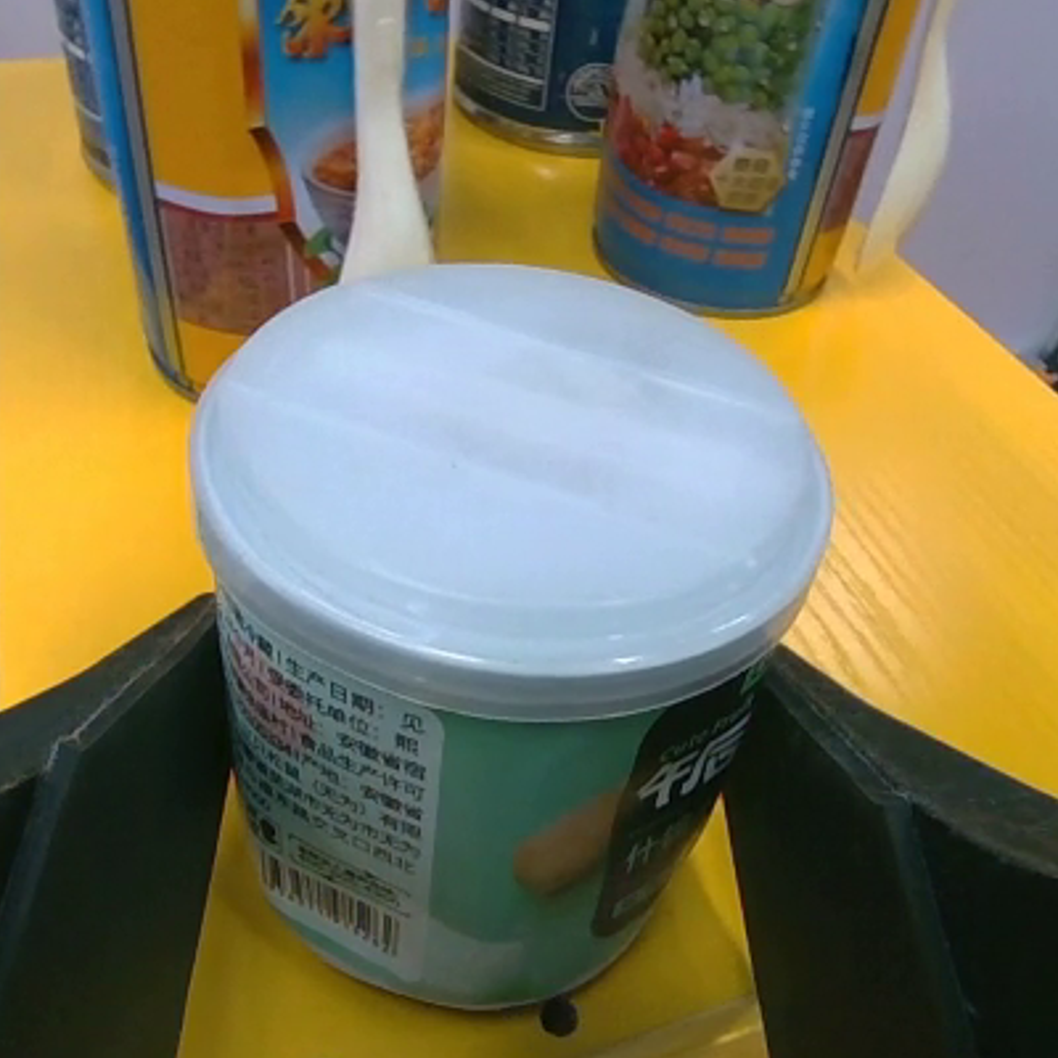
the white-lidded can actual length:
3.5 inches
gripper opening for the white-lidded can:
2.3 inches
the white spoon depth value:
7.4 inches
